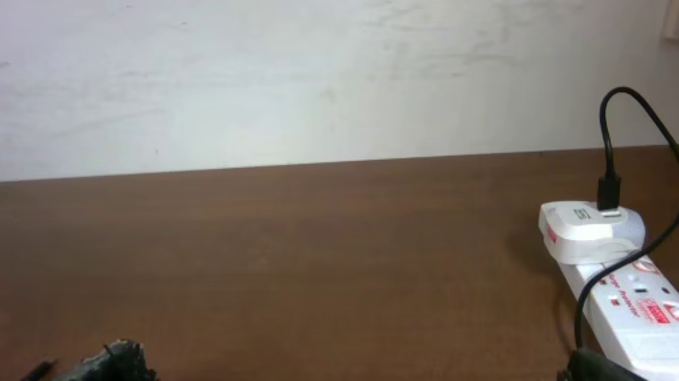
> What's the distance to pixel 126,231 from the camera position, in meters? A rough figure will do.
It's about 0.52 m away.
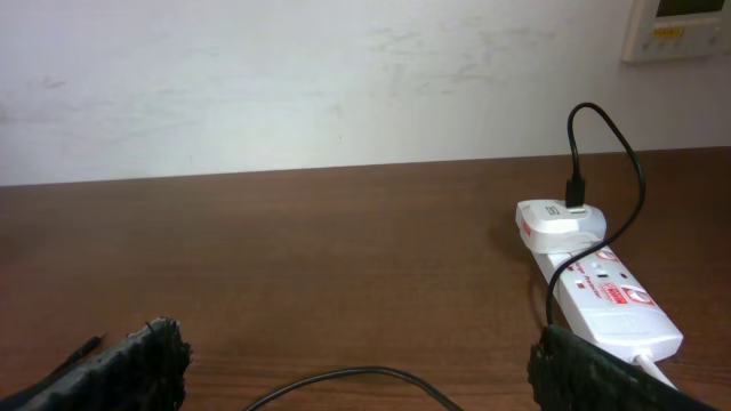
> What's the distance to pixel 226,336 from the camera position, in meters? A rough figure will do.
It's about 0.33 m away.
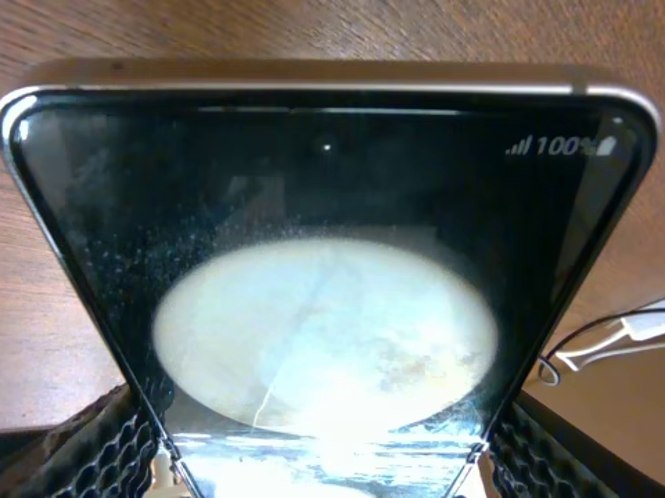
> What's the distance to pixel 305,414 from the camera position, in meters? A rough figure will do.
It's about 0.09 m away.
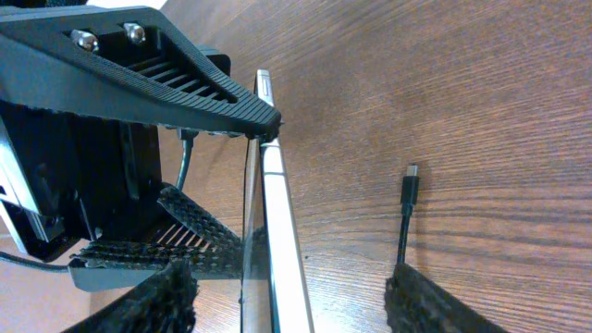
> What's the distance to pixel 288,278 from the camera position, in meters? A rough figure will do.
It's about 0.07 m away.
